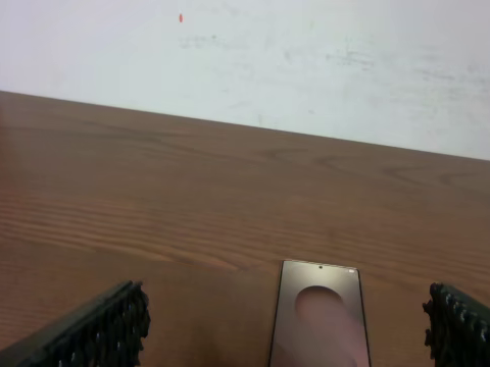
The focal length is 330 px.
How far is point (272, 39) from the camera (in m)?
0.529
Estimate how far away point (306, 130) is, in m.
0.607
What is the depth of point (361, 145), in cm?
60.1
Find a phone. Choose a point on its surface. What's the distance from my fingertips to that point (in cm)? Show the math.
Where the fingertips would meet: pixel (291, 301), depth ~ 9.5 cm
Phone: pixel (320, 325), depth ~ 27.6 cm
Ahead = object depth - fingertip depth = 27.6 - 9.5 = 18.1 cm
Right of the fingertips ~ 2.2 cm
Down from the fingertips ~ 8.5 cm
Distance = sqrt(ahead**2 + right**2 + down**2) = sqrt(18.1**2 + 2.2**2 + 8.5**2) = 20.1 cm
